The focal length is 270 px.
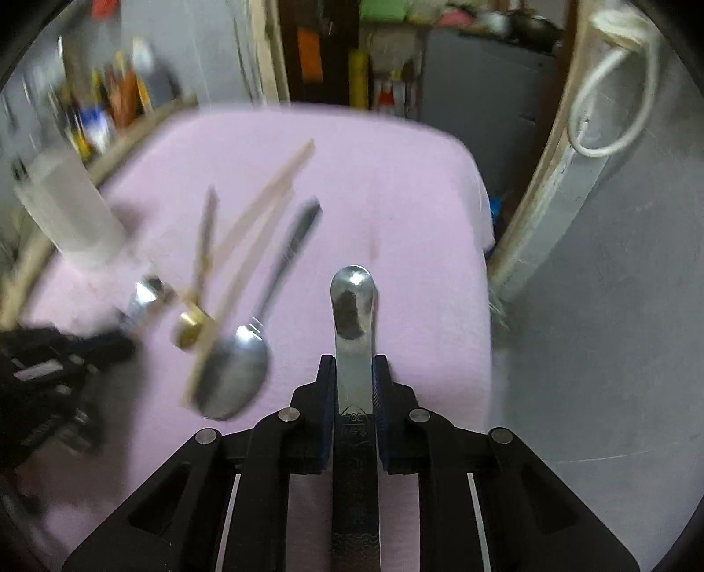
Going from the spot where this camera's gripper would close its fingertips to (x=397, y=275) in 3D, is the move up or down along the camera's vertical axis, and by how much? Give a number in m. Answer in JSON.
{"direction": "up", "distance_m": 0.048}

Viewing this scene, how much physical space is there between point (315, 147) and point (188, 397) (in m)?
0.246

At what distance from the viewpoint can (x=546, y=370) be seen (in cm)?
57.7

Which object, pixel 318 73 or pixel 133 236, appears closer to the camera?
pixel 133 236

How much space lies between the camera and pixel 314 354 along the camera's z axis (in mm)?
137

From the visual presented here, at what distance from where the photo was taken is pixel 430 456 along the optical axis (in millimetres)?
60

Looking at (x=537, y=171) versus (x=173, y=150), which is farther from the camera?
(x=537, y=171)

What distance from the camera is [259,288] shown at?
0.533 ft

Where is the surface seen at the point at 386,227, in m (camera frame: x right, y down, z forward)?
(0.026, -0.046, 0.184)

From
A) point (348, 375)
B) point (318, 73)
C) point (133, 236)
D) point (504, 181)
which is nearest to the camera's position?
point (348, 375)

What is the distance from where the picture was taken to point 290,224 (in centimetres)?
19.0

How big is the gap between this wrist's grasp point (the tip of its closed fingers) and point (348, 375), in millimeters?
14

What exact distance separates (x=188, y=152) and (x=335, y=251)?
26.4 cm

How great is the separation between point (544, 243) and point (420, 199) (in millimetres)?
707

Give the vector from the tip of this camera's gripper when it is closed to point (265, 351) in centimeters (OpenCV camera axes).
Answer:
(-4.6, -0.5, 1.0)

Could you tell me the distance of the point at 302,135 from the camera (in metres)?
0.261

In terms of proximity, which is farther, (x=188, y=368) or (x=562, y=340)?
(x=562, y=340)

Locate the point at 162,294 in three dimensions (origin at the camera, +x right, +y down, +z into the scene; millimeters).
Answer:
(-137, 0, 164)

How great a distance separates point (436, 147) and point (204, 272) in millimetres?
254

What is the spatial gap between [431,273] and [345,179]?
11.3 centimetres

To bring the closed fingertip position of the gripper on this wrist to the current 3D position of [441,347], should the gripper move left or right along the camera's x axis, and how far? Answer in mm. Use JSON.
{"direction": "right", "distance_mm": 48}

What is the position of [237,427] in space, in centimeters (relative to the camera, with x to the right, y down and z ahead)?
(-5.7, 6.8, 11.7)

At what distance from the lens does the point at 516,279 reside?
82.5 centimetres

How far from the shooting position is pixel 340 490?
82 millimetres

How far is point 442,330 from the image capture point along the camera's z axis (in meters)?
0.143

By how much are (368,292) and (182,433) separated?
0.129m

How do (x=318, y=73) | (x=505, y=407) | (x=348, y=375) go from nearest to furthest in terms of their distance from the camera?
(x=348, y=375)
(x=505, y=407)
(x=318, y=73)
